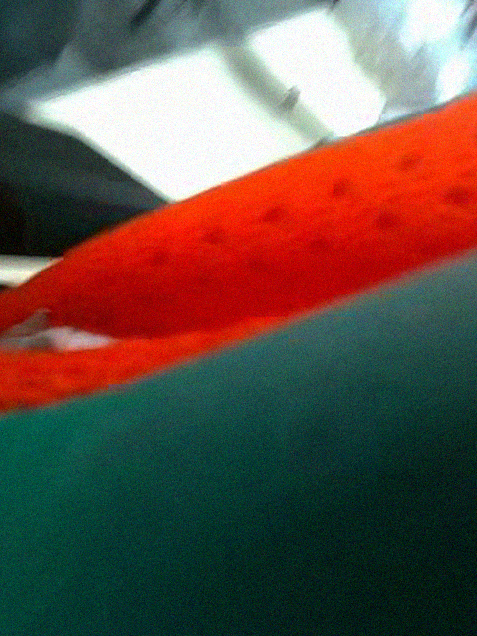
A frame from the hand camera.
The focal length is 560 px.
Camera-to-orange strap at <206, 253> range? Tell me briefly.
It's about 0.060 metres away.

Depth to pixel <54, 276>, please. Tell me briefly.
Approximately 0.060 metres.

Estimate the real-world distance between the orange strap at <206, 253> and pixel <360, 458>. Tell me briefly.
It's about 0.029 metres.

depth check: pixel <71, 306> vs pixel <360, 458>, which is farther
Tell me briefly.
Pixel <71, 306>, by depth.

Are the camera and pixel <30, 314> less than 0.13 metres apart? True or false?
true

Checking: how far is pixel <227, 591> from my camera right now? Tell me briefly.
The camera is 0.041 metres from pixel <227, 591>.

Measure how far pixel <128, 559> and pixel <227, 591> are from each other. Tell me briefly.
Looks like 0.010 metres.

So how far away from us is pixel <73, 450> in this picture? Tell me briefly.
Its depth is about 0.059 metres.

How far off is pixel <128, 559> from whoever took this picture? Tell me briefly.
That's 0.046 metres.

